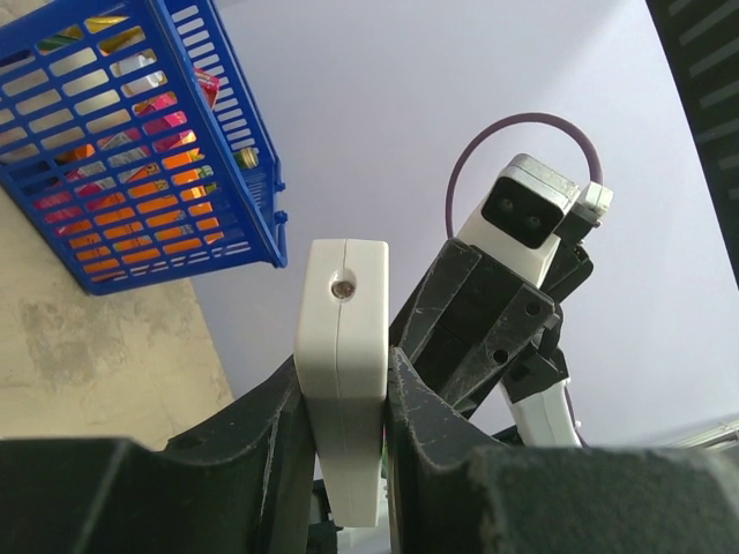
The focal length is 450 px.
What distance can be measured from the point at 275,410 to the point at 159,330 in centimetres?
57.1

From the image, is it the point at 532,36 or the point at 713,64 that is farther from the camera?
the point at 713,64

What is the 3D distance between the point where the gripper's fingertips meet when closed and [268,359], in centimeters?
68.9

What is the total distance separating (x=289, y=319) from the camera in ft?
2.63

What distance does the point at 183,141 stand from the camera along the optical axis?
42.3 cm

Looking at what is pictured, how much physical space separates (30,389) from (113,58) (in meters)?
0.27

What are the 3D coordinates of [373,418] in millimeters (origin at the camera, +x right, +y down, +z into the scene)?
(-1, 33, 109)

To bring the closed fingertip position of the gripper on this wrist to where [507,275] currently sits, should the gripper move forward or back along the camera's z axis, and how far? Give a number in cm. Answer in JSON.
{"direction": "forward", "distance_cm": 10.9}

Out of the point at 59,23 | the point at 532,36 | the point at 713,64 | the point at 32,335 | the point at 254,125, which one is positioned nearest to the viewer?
the point at 59,23

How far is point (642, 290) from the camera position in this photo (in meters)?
0.80

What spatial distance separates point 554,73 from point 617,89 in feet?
0.38

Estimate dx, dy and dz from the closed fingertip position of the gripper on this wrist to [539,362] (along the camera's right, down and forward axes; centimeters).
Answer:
(14.1, 4.3, 21.7)

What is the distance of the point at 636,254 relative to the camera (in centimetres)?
79.9

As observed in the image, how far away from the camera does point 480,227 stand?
0.902 ft

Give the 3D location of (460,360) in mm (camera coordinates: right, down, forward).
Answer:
(46, 44, 249)

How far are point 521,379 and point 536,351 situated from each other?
3.0 cm

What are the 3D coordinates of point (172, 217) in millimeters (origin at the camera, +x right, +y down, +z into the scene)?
(-201, -62, 440)

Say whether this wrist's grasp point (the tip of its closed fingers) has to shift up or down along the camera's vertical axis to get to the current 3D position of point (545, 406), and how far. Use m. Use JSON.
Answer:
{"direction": "down", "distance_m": 0.096}

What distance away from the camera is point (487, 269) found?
0.26m

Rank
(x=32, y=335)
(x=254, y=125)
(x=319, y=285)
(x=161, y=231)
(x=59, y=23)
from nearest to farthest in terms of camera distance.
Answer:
(x=319, y=285) → (x=59, y=23) → (x=32, y=335) → (x=161, y=231) → (x=254, y=125)

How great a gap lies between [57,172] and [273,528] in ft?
1.42

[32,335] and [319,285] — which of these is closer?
[319,285]

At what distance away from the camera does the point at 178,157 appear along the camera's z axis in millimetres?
415

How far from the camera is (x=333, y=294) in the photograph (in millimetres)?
100

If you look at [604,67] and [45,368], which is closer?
[45,368]

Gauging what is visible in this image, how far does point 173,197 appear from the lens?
1.396 feet

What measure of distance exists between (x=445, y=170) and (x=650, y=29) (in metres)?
0.44
